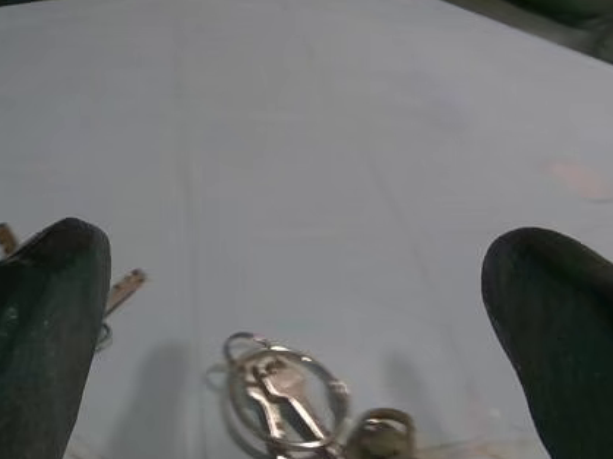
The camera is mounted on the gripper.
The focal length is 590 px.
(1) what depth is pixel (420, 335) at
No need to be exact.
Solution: 23 centimeters
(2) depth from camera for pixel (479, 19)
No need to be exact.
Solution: 72 centimeters
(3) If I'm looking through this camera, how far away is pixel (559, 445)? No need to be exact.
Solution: 9 centimeters
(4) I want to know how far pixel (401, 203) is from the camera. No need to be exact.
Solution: 31 centimeters
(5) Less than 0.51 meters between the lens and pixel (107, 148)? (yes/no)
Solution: yes
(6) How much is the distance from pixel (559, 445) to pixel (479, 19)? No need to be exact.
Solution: 72 centimeters
